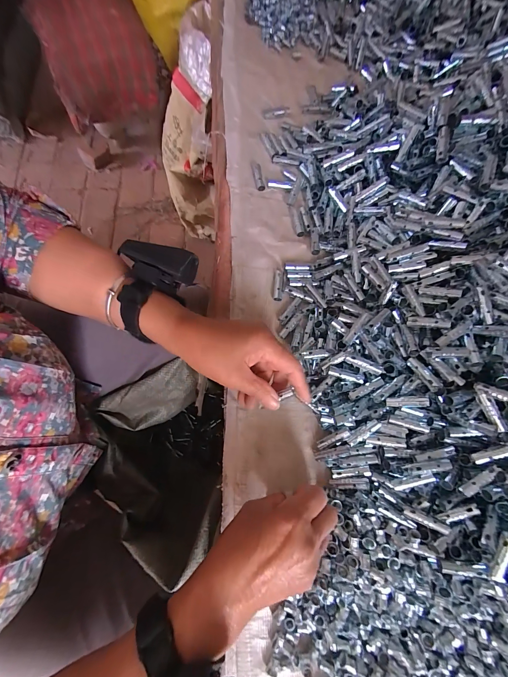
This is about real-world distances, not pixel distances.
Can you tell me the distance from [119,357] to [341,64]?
0.584 m

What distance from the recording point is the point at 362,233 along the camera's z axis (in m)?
0.387

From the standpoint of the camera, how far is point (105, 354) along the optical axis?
14.68 inches

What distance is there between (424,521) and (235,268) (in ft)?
1.121

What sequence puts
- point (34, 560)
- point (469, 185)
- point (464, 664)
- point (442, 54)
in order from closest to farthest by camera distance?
point (34, 560) < point (464, 664) < point (469, 185) < point (442, 54)

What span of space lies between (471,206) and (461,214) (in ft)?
0.036

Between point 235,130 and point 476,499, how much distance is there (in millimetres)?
538

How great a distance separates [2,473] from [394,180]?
51.8 centimetres

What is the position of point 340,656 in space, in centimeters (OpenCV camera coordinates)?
(8.0, 30.2, 25.2)

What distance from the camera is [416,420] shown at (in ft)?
0.992

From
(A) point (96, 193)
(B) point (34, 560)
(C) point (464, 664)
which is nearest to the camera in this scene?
(B) point (34, 560)

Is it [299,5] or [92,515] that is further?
[299,5]

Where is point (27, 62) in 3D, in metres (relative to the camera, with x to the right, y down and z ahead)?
(-0.691, -0.826, 0.892)

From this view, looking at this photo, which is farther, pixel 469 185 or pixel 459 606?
pixel 469 185

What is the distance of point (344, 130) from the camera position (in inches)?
16.02

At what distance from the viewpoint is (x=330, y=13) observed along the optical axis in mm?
507

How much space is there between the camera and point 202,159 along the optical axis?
64.7 cm

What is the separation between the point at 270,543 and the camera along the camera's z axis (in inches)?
8.47

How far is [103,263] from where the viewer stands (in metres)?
0.277

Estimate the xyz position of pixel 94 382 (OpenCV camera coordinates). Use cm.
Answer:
(-22.1, 6.4, 38.0)

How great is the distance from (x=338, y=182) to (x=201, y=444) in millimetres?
562

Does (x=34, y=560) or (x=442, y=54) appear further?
(x=442, y=54)

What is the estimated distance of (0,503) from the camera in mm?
203
